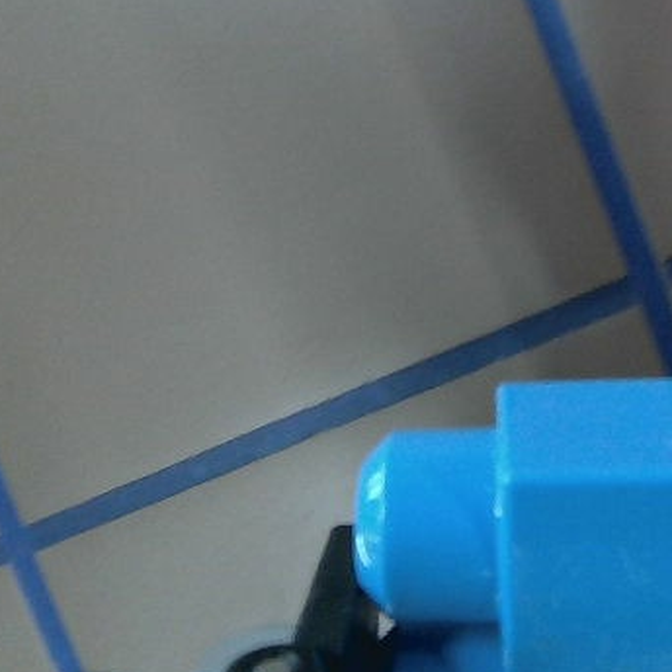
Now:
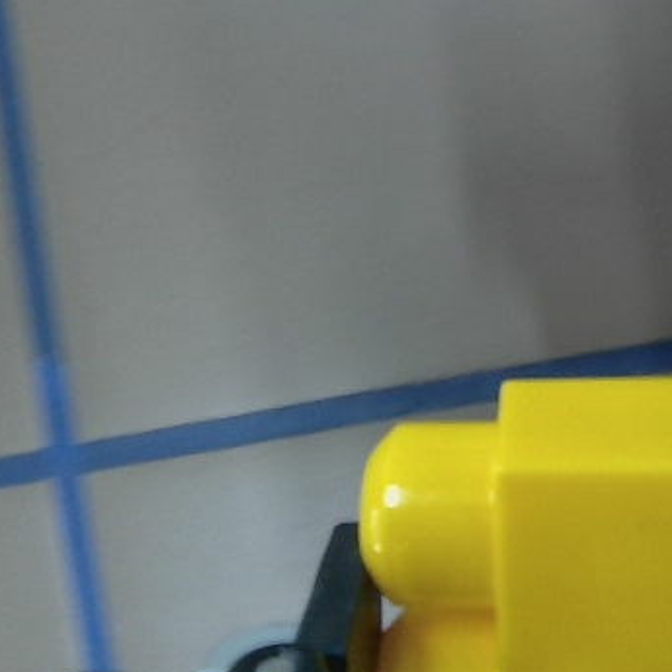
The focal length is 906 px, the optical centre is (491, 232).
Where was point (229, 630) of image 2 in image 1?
hidden
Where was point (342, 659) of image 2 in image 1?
on the gripper
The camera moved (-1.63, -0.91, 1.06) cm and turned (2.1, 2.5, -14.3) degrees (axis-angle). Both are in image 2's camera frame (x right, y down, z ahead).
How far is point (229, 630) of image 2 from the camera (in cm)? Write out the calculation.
In image 1: hidden, so can't triangulate
Depth by eye ≈ 30.5 cm
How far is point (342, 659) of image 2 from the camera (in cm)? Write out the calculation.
In image 1: it moves with the camera, so can't triangulate
Depth by eye ≈ 11.0 cm
